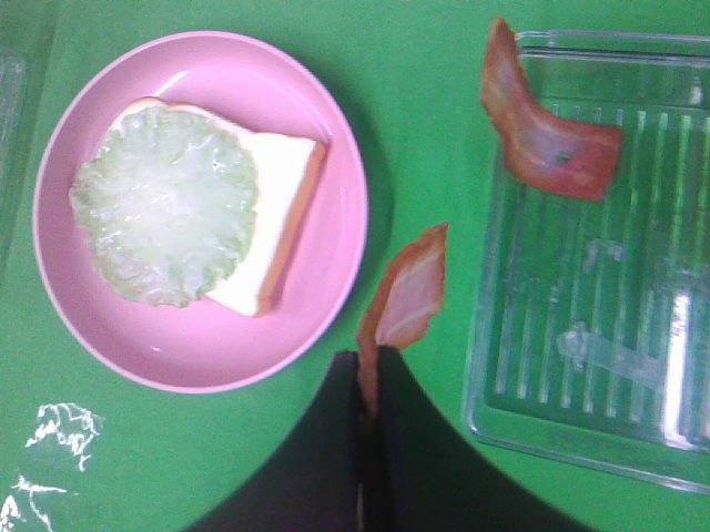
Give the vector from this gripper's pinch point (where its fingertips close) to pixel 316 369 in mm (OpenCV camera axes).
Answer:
(-23, 42, 204)

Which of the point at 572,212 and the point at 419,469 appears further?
the point at 572,212

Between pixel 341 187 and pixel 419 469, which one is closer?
pixel 419 469

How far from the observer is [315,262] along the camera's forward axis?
326mm

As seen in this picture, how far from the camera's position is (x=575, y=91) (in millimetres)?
305

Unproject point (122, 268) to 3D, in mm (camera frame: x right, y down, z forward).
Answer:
(-136, 14, 327)

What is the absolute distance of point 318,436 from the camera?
83 mm

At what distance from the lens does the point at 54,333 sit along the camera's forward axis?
14.42 inches

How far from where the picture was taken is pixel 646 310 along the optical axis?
288 millimetres

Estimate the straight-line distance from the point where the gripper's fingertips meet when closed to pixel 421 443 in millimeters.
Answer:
41

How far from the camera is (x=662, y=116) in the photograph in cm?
29.5

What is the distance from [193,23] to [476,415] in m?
0.298

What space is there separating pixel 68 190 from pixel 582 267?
0.310 m

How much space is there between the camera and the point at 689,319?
0.929 ft

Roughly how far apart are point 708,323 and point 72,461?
1.237 feet

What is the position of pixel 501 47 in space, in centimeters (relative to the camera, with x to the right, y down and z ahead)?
(6.3, -8.5, 24.0)

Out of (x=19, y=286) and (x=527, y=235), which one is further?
(x=19, y=286)

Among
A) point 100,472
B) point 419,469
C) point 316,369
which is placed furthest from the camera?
point 100,472

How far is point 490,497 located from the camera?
0.218 feet

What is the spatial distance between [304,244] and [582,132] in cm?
16.5

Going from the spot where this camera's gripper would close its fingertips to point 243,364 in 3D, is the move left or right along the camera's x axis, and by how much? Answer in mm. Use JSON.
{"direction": "left", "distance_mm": 64}

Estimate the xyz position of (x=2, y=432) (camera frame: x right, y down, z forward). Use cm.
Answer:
(-23.2, 12.4, 36.8)

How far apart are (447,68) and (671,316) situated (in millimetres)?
180

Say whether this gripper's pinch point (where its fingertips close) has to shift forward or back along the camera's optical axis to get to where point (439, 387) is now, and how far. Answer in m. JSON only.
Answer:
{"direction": "forward", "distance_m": 0.188}

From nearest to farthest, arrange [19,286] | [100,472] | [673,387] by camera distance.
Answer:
1. [673,387]
2. [100,472]
3. [19,286]

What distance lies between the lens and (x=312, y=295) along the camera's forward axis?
1.064 ft

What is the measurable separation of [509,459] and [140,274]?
0.755 feet
